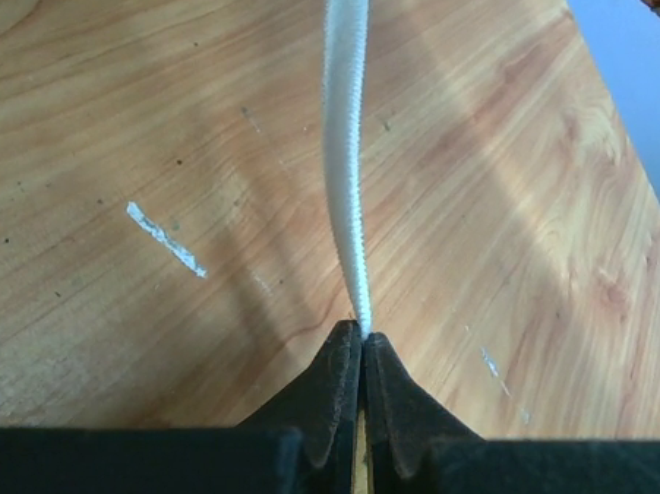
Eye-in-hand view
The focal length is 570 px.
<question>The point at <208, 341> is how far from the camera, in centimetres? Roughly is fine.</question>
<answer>15 centimetres</answer>
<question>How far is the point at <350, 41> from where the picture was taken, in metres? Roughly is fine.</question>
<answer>0.14 metres</answer>
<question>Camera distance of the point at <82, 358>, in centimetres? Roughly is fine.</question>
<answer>13 centimetres</answer>
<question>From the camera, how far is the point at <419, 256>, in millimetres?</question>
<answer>214 millimetres</answer>
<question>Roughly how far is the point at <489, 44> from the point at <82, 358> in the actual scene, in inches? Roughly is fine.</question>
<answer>10 inches</answer>
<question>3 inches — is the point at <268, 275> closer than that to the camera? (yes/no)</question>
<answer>No</answer>
